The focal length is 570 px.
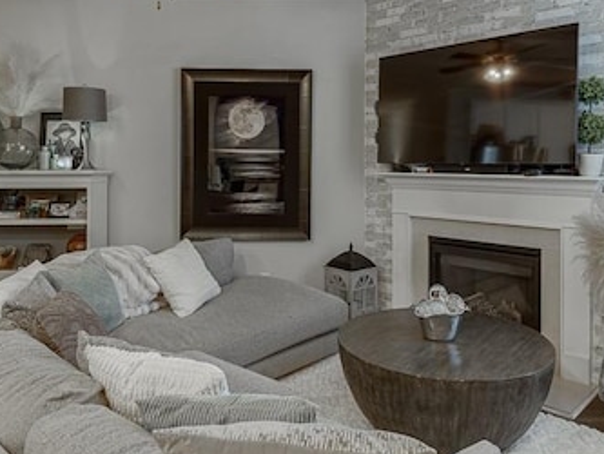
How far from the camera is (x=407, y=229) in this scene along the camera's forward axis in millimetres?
4407

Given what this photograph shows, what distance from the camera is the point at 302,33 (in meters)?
4.66

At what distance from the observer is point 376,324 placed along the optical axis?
3008mm

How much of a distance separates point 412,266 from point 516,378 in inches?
83.6

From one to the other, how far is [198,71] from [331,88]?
110 cm

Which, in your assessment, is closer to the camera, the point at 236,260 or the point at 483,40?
the point at 483,40

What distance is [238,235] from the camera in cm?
477

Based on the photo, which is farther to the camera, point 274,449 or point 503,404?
point 503,404

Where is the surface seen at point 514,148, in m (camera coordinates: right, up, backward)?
(1.35, 0.51, -3.59)

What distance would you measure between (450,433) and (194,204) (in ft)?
9.67

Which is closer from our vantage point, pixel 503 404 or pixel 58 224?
pixel 503 404

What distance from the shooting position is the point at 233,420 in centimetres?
133

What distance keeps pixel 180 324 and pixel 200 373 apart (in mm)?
1714

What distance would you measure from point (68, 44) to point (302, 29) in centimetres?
195

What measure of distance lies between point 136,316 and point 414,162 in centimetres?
221

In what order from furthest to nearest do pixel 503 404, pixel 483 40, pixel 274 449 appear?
pixel 483 40 → pixel 503 404 → pixel 274 449

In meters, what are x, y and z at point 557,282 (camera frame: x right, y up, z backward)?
(1.60, -0.34, -3.63)

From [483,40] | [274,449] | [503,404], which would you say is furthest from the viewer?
[483,40]

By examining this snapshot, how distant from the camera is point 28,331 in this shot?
214cm

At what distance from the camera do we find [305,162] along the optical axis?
4.72m

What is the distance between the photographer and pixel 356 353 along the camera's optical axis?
261 cm

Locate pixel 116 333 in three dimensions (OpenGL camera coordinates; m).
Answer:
(-0.95, -0.53, -3.03)

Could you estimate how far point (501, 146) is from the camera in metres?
3.67
